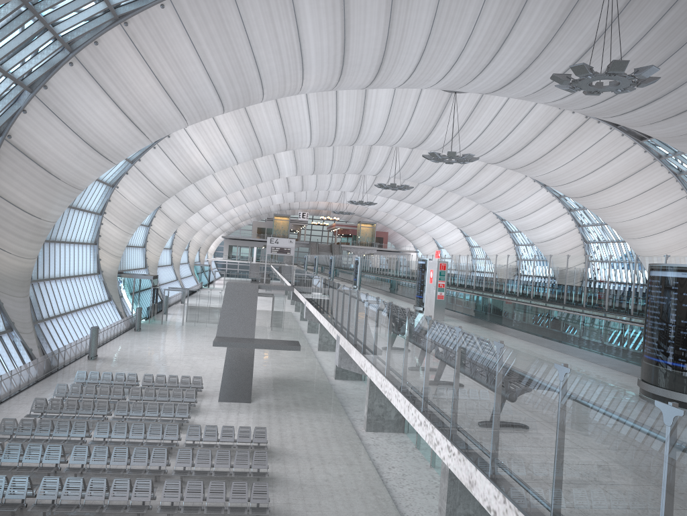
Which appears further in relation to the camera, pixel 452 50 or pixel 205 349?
pixel 205 349

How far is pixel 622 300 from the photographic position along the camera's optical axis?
13351 mm

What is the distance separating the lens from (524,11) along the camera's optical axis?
26.4 m

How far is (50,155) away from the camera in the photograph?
2630cm

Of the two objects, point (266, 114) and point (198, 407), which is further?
point (266, 114)

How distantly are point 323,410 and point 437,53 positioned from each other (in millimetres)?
17708

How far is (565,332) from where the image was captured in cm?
1275

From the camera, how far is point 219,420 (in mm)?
23295

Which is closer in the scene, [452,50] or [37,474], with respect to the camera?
[37,474]

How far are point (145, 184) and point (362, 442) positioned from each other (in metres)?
29.7

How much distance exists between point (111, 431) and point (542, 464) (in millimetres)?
18317

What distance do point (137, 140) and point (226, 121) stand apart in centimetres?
1406

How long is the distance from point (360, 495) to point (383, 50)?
20.2 metres

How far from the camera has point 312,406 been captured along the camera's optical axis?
26.5 metres

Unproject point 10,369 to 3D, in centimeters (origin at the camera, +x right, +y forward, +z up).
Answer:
(-1482, 2646, -497)

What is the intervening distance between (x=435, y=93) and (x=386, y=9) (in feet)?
59.2

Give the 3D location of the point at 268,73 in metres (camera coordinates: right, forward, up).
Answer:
(-3.56, 28.34, 8.77)

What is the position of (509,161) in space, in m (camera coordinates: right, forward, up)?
(14.33, 51.36, 8.31)

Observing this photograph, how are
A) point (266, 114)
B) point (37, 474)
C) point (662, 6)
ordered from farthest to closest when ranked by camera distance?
1. point (266, 114)
2. point (662, 6)
3. point (37, 474)

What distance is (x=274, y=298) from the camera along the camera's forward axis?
52.3 m

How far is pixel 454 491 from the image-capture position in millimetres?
13666

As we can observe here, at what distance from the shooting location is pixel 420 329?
682cm

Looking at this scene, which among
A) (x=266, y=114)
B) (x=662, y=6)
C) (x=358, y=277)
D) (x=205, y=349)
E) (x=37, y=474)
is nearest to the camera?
(x=37, y=474)
